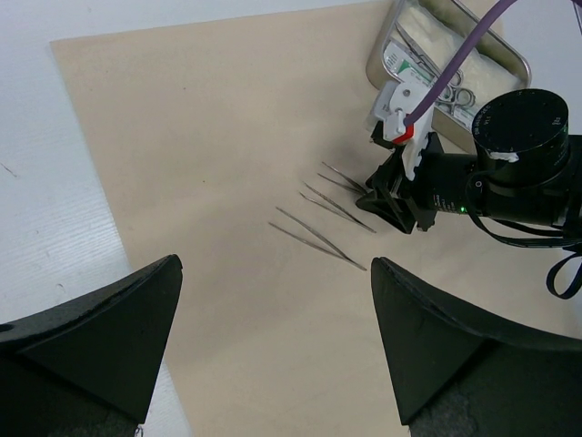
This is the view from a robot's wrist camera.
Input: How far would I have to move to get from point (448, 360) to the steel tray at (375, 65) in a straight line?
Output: 0.441 m
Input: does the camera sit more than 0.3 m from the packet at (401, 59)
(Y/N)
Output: Y
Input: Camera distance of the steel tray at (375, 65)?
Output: 0.448 m
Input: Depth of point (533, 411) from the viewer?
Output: 0.055 m
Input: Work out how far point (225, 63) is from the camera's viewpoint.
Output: 0.403 m
